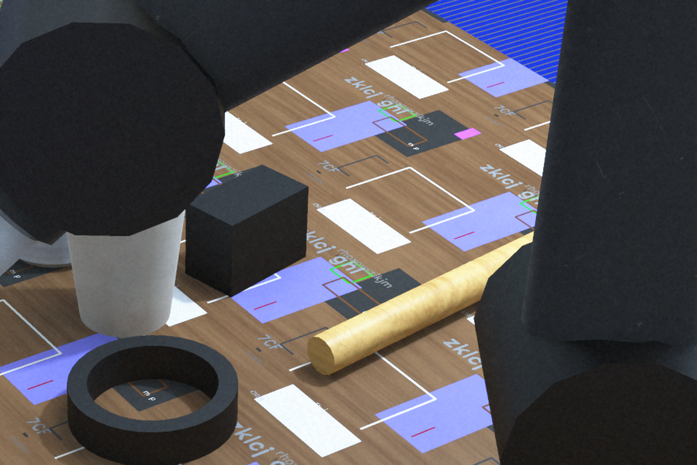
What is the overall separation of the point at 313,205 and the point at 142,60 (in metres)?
0.60

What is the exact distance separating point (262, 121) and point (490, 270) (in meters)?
0.28

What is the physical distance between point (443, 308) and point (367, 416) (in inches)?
4.29

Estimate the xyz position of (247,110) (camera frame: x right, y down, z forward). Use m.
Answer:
(-0.074, -0.090, 1.618)

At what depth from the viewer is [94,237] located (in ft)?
4.29

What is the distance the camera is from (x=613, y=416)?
93.7 cm

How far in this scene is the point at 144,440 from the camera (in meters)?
1.23

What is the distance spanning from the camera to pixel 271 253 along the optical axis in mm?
1412

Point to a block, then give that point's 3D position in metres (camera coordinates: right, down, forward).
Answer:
(246,230), at (-0.064, -0.001, 1.382)

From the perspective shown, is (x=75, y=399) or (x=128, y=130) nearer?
(x=128, y=130)

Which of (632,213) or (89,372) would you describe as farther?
(89,372)

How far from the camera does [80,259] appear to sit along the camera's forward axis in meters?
1.33

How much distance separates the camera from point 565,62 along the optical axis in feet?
2.98

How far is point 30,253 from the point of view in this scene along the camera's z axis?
1408mm

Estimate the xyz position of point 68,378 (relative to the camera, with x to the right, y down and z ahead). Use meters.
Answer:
(-0.161, 0.084, 1.269)

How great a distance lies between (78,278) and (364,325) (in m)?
0.18

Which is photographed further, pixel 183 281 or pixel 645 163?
pixel 183 281

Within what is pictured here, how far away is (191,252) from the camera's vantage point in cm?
140.6
